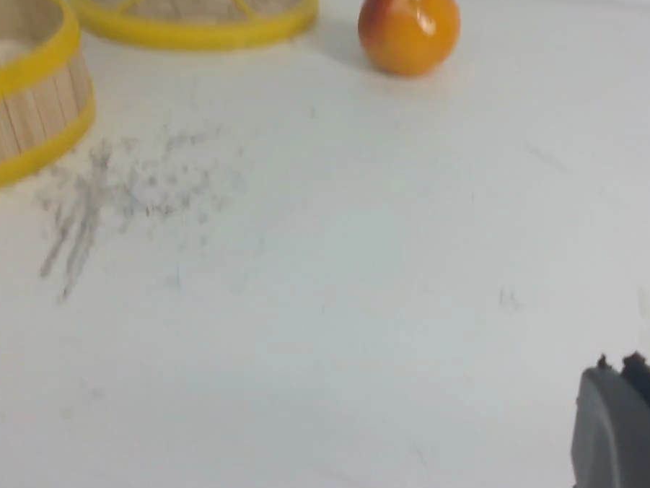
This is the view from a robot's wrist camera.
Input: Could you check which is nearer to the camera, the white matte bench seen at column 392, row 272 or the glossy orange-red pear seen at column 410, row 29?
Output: The white matte bench
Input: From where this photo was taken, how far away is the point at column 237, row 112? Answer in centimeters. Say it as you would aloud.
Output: Forty-six centimetres
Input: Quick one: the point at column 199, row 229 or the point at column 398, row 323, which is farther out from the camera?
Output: The point at column 199, row 229
